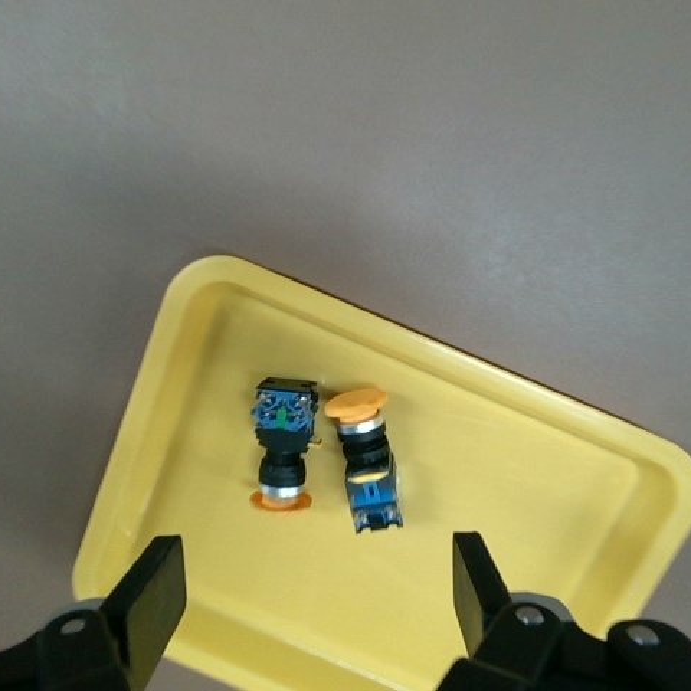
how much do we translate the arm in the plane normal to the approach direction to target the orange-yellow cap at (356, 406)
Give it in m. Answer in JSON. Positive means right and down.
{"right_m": 0.013, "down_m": -0.009}

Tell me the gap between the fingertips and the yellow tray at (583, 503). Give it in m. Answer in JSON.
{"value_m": 0.245}

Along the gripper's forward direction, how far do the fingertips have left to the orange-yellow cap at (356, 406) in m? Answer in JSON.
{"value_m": 0.152}

